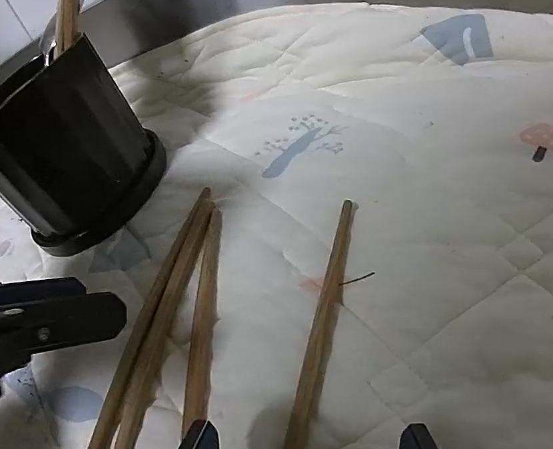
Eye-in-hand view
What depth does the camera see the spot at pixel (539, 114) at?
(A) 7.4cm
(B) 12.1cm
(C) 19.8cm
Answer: C
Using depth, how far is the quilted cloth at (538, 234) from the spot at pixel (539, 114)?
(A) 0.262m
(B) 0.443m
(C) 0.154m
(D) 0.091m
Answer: D
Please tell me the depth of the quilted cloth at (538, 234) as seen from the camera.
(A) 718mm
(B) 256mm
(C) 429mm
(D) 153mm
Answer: D
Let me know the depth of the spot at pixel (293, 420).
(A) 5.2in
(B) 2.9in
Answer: A
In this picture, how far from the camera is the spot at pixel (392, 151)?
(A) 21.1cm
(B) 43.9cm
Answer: A
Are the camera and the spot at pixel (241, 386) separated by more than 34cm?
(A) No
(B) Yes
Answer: A
